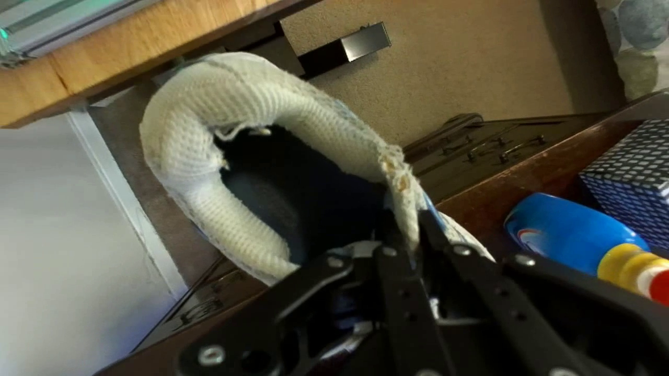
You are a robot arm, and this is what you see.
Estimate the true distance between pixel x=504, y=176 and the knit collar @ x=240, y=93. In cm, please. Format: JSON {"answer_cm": 44.9}
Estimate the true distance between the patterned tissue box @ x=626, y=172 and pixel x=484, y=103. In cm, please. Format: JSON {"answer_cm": 89.0}
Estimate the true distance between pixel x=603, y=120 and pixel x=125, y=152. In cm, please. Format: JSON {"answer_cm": 131.6}
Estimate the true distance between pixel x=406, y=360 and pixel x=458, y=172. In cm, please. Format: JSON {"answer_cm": 60.6}
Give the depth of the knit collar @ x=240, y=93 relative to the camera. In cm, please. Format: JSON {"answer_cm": 13.8}
